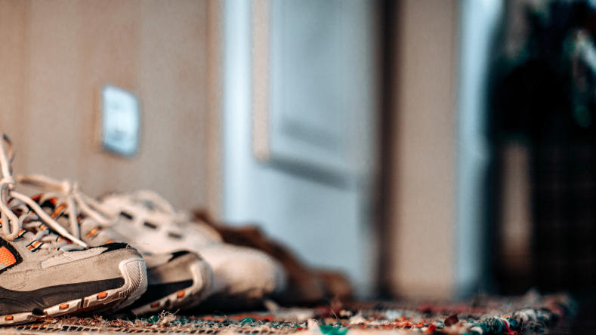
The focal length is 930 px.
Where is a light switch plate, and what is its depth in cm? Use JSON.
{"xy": [120, 121], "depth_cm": 122.3}
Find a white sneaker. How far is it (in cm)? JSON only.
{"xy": [97, 232], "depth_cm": 84.9}
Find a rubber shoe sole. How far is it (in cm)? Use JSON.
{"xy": [181, 293], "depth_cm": 81.2}
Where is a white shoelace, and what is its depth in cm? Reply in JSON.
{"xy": [20, 204], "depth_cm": 81.7}
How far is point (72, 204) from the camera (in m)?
0.849
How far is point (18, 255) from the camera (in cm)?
75.3
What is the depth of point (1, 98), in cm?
101.8
